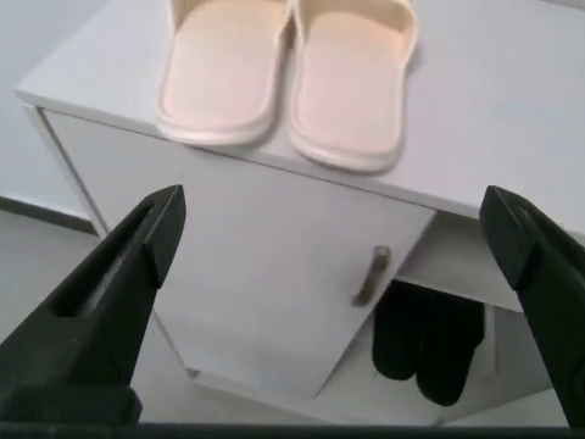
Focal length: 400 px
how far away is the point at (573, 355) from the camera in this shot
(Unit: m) Approximately 0.081 m.
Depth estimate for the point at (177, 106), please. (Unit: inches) 10.7 in or so.
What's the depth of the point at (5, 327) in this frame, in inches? Approximately 31.8 in.
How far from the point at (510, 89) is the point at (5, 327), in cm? I get 94.9 cm.
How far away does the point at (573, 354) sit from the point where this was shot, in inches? Somewhere near 3.2 in.
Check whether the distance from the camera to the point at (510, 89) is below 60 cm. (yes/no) Yes.
